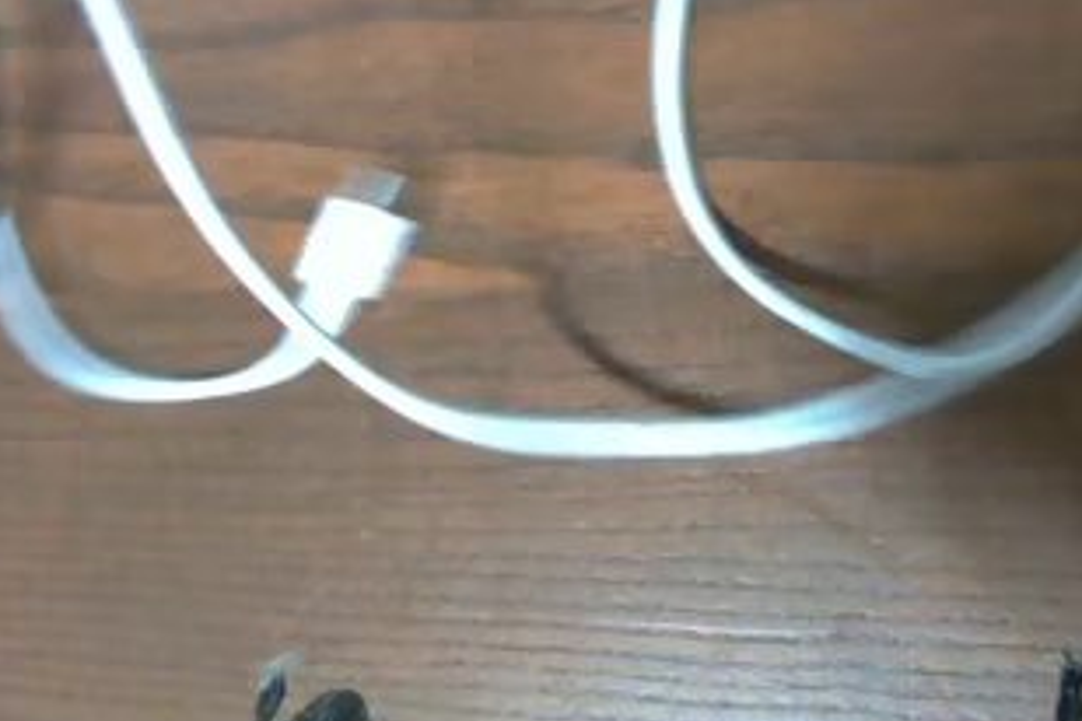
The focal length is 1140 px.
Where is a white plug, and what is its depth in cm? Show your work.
Position in the image: (358, 243)
Edges: (312, 318), (395, 176)
Size in pixels = sqrt((395 - 312)**2 + (318 - 176)**2) = 164 px
True size ~ 3.0 cm
Distance from the camera = focal length * true size / size in pixels = 1140 * 3.0 / 164 = 20.9 cm
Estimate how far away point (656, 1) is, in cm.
19.4
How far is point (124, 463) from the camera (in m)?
0.220
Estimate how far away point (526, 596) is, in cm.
19.2
